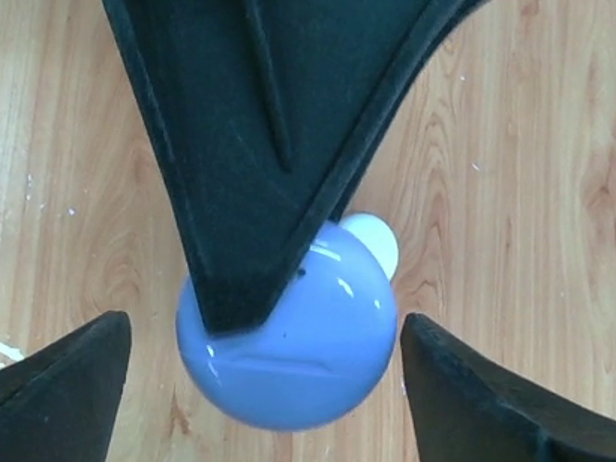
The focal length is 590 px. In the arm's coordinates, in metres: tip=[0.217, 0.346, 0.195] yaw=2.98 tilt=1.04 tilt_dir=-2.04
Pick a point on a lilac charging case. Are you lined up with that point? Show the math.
Lilac charging case: at (296, 374)
Spot straight below the gripper: (264, 327)
Gap right in the picture ≈ -0.005 m, after correcting for the viewing angle (in raw pixels, the point is right of the landing spot)
Gap up in the picture ≈ -0.009 m
Picture right, in the arm's axes = (cos(yaw), sin(yaw)) = (cos(2.98), sin(2.98)) = (-0.987, 0.161)
Picture up, in the arm's axes = (-sin(yaw), cos(yaw)) = (-0.161, -0.987)
Move = gap right × picture right + gap up × picture up = -0.005 × (-0.987, 0.161) + (-0.009) × (-0.161, -0.987) = (0.006, 0.008) m
Goal = tip + move = (0.217, 0.346) + (0.006, 0.008) = (0.223, 0.354) m
Length of the move = √(0.006² + 0.008²) = 0.010 m
Lined up (within 0.02 m)? 0.010 < 0.02, so yes
